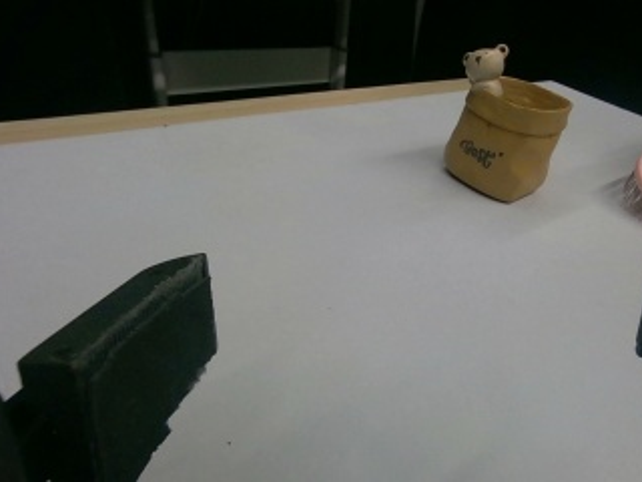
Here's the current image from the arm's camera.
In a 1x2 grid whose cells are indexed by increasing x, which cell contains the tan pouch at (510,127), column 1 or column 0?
column 1

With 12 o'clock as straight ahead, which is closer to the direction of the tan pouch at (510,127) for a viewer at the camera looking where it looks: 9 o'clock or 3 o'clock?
3 o'clock

